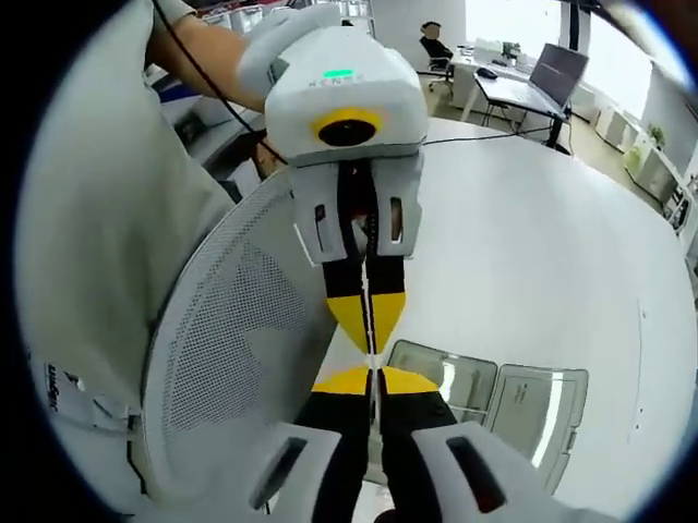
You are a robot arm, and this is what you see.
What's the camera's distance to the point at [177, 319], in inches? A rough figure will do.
6 inches
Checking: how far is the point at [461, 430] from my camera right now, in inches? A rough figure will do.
2 inches
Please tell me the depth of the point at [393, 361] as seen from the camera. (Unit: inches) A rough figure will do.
10 inches
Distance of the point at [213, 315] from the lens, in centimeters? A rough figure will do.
20 centimeters
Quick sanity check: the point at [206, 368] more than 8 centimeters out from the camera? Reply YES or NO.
YES
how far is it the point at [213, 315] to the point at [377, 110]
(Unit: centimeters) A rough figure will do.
24 centimeters
